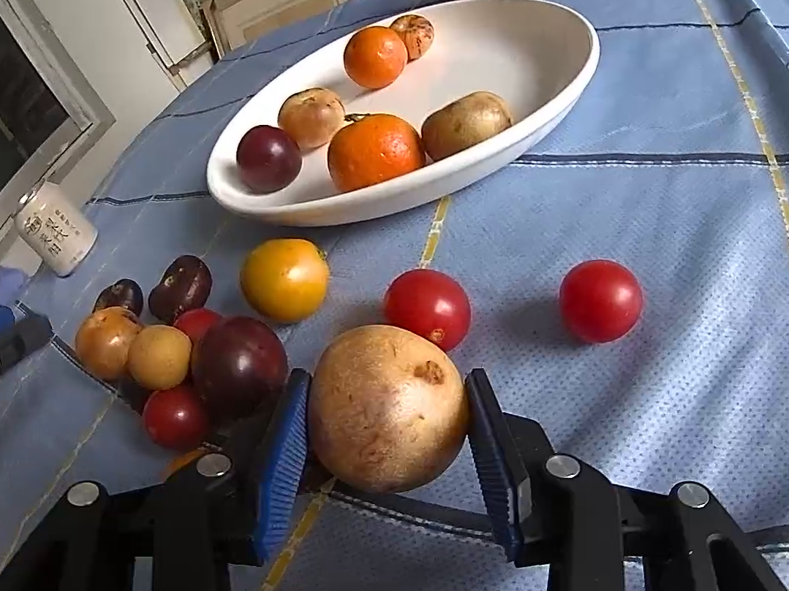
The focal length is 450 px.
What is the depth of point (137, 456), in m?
0.182
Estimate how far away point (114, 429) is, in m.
0.201
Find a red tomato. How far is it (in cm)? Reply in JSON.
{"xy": [425, 301], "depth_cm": 14.8}
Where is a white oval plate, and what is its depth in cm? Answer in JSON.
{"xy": [527, 50], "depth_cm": 27.1}
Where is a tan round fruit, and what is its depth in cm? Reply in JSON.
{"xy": [385, 410], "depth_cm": 10.1}
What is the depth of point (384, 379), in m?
0.105
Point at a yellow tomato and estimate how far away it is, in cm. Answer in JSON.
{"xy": [284, 272], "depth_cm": 18.1}
